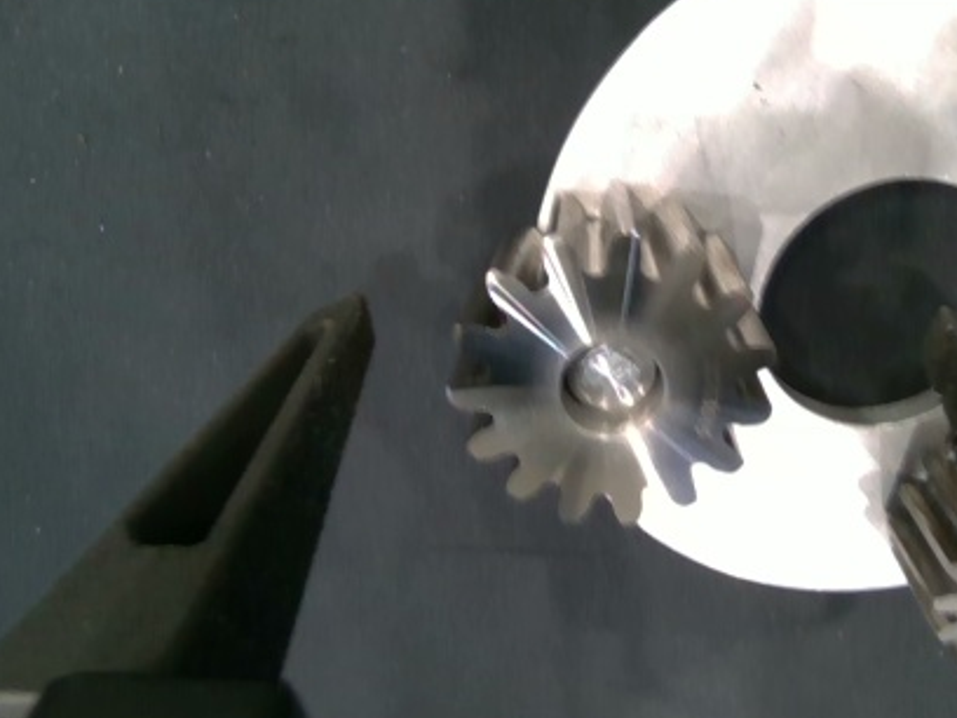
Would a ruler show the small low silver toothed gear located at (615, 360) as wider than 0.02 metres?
Yes.
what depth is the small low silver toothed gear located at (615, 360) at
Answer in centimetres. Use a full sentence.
The small low silver toothed gear located at (615, 360) sits 11.6 centimetres from the camera.
